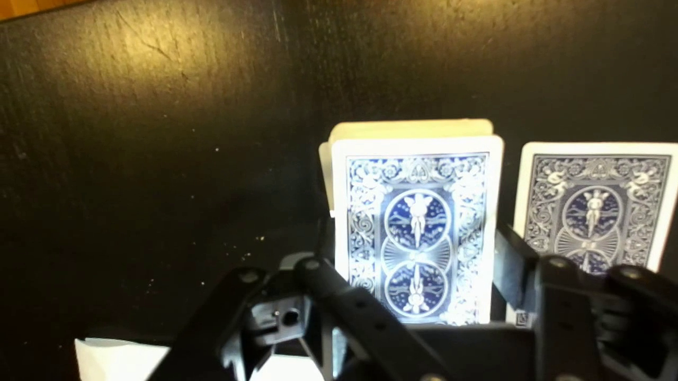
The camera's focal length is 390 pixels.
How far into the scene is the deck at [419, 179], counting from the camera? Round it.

15 cm

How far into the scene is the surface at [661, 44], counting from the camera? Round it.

15 cm

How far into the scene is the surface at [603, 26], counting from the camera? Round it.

15 cm

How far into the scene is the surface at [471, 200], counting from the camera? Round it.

15 cm

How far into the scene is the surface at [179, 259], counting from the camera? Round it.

19 cm

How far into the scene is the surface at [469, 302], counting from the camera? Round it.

16 cm

